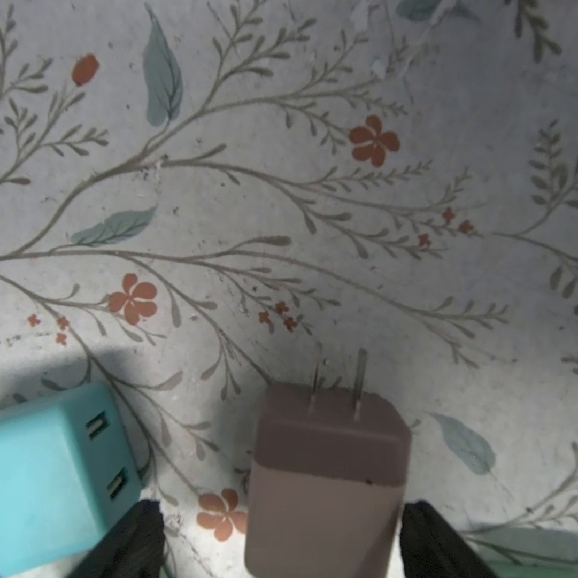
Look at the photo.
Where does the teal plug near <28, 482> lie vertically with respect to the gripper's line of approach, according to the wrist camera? up 0.8 centimeters
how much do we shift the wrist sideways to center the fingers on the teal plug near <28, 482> left 7.0 centimeters
